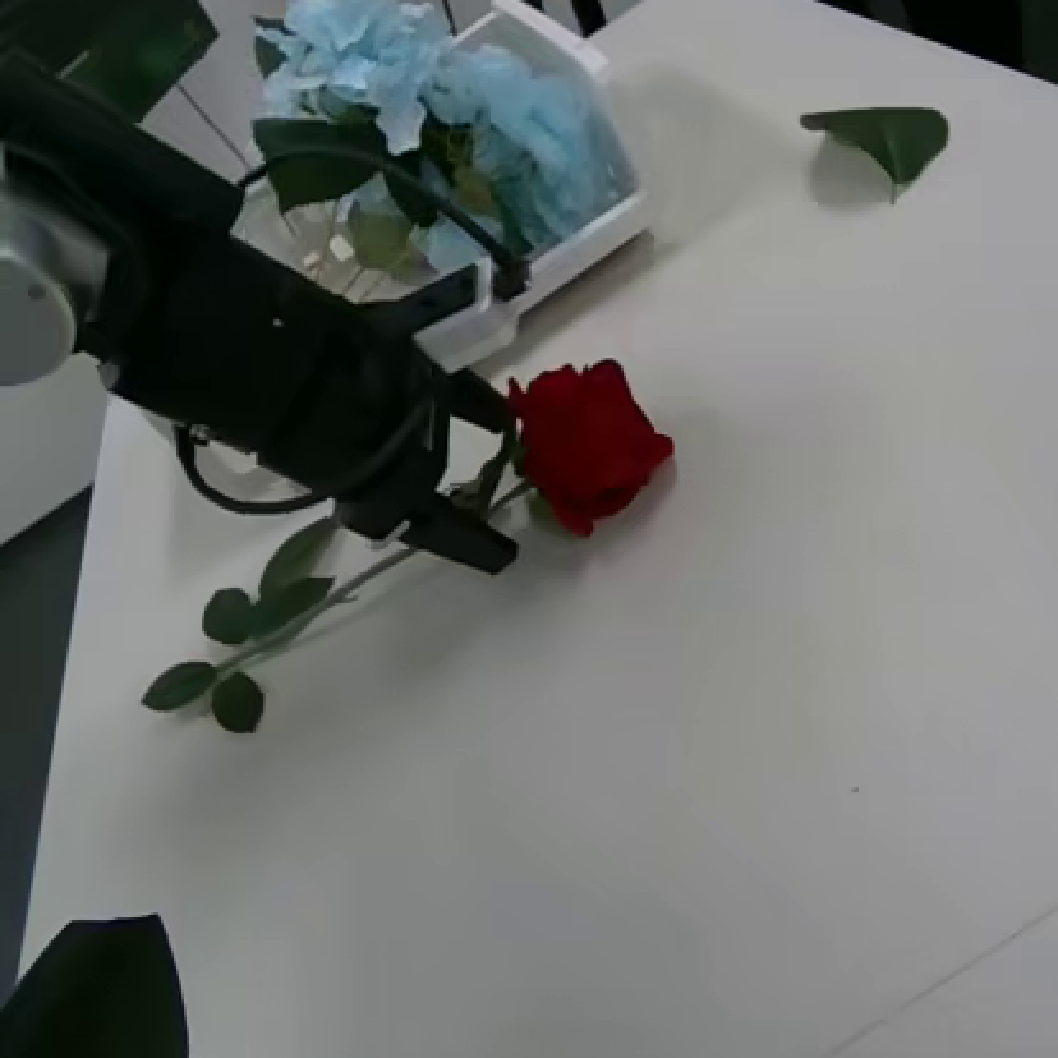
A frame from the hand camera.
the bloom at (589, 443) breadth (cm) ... 6.7
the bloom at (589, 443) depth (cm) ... 49.5
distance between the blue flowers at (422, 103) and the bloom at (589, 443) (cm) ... 29.2
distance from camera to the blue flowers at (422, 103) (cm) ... 65.0
